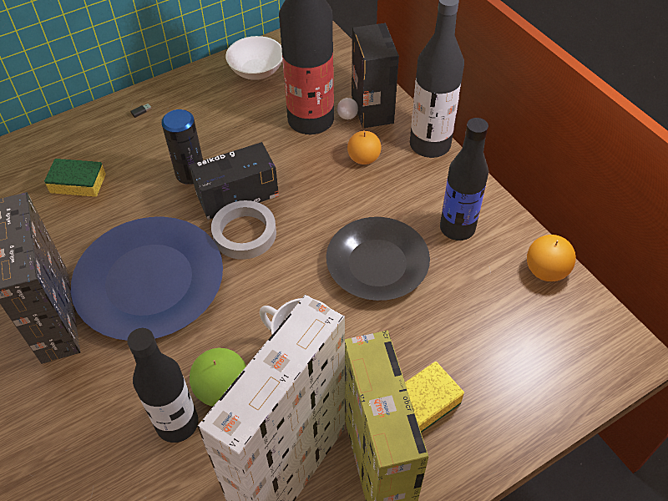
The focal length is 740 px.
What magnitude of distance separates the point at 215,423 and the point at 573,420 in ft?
1.804

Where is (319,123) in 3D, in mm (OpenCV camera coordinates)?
(-27, -232, 1357)

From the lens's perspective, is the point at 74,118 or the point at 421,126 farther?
the point at 74,118

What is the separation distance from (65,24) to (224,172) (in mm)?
419

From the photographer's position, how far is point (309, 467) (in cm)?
95.4

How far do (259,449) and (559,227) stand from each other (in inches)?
35.97

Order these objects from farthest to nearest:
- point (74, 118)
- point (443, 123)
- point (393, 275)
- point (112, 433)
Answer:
point (74, 118) → point (443, 123) → point (393, 275) → point (112, 433)

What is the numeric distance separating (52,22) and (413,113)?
0.656m

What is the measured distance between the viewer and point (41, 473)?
3.261ft

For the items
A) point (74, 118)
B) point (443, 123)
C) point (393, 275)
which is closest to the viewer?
point (393, 275)

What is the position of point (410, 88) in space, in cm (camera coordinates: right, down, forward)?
(17.8, -37.8, 172.5)

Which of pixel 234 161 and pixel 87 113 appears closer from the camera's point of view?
pixel 234 161

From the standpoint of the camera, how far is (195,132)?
122.9 cm

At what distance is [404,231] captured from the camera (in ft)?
3.985

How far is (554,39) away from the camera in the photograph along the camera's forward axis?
99.26 inches

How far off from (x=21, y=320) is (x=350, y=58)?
2.738 ft

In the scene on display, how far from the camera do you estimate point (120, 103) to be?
4.696ft

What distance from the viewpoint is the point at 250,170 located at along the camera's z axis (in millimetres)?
1221

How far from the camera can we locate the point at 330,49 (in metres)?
1.249

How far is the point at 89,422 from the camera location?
103.8 centimetres

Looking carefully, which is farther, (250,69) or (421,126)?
(250,69)

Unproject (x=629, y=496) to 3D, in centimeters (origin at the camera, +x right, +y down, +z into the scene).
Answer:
(63.4, 52.8, 159.1)

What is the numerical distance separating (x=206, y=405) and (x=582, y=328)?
569mm
